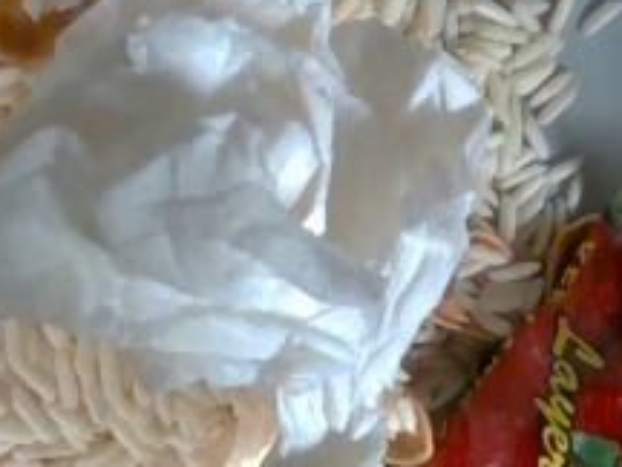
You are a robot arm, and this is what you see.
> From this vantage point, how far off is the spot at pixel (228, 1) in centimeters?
The distance between the lens and the spot at pixel (228, 1) is 9.2 cm.
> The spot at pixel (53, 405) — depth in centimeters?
Seen from the camera, the spot at pixel (53, 405) lies at a depth of 9.7 cm.
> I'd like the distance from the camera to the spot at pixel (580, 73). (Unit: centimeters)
The camera is separated from the spot at pixel (580, 73) by 12.0 cm.
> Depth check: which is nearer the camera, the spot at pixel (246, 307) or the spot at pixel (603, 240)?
Between the spot at pixel (246, 307) and the spot at pixel (603, 240), the one more in the foreground is the spot at pixel (246, 307).
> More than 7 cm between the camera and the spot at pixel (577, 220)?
yes
